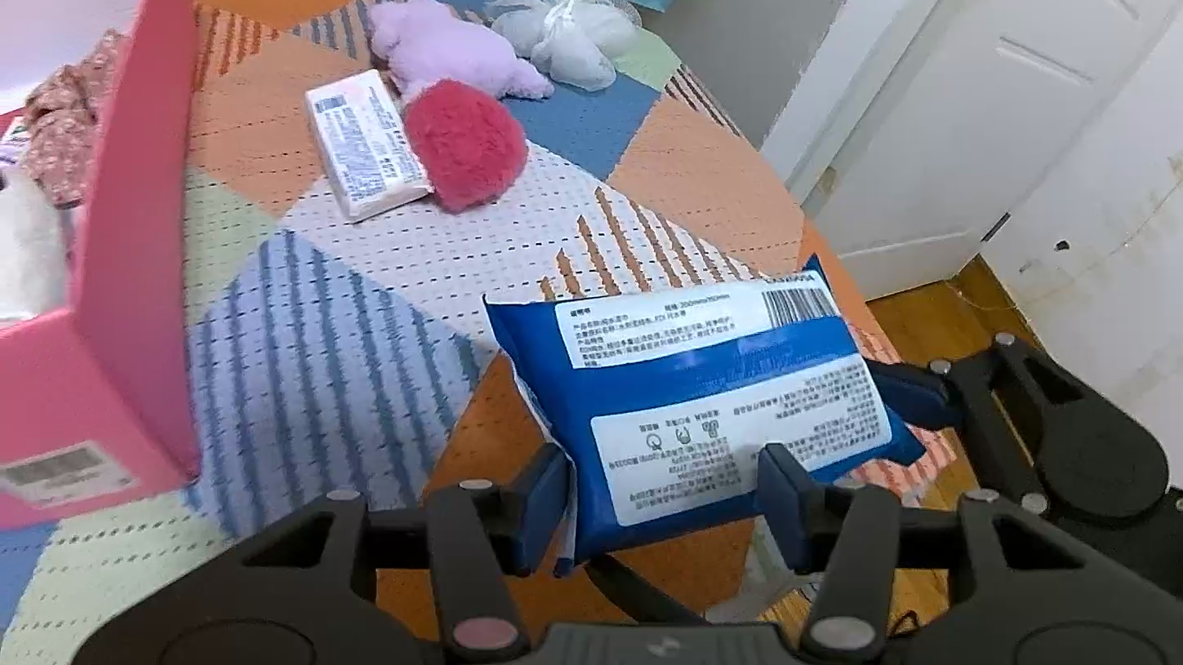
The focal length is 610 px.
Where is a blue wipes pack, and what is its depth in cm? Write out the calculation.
Pixel: (703, 399)
Endpoints: (678, 288), (744, 517)
Span in pixels = sqrt((744 - 678)**2 + (517 - 288)**2) = 238 px
Physical span ~ 7.2 cm
Distance = focal length * physical span / span in pixels = 610 * 7.2 / 238 = 18.5 cm
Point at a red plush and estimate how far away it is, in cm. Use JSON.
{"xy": [464, 147], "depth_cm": 25.2}
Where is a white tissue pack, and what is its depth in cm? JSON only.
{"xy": [364, 142], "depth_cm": 24.9}
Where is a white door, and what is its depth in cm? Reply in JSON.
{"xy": [1021, 56], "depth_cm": 76.7}
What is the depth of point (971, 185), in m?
1.100
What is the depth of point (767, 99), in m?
0.731
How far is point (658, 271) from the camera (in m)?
0.302
